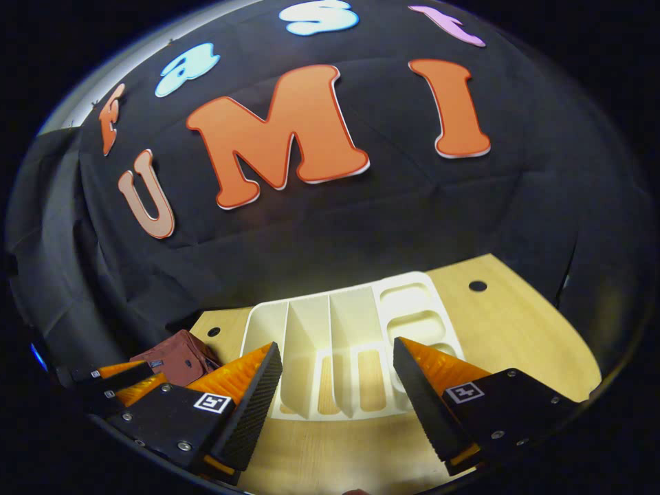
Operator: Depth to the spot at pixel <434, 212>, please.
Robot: 0.472 m.
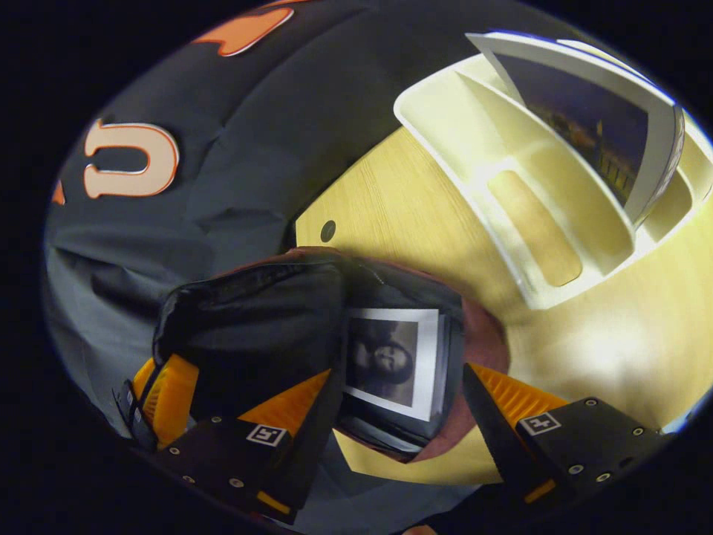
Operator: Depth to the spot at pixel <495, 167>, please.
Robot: 0.255 m.
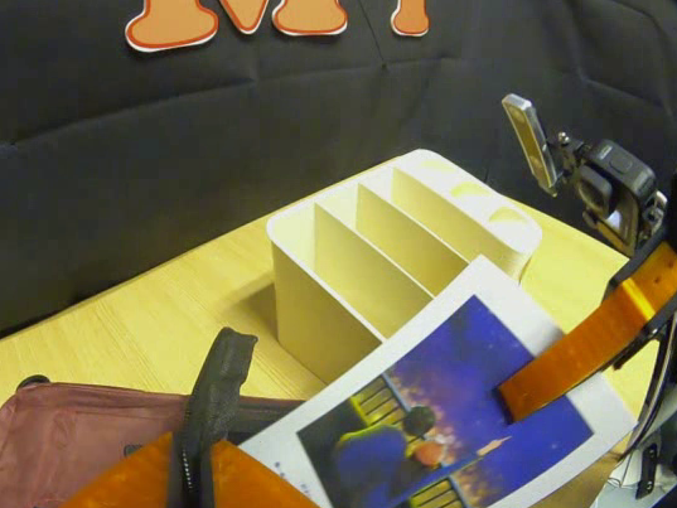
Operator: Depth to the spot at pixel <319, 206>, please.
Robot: 0.485 m.
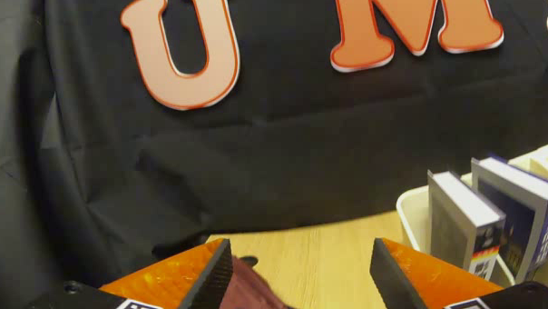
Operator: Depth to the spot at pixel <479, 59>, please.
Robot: 0.443 m.
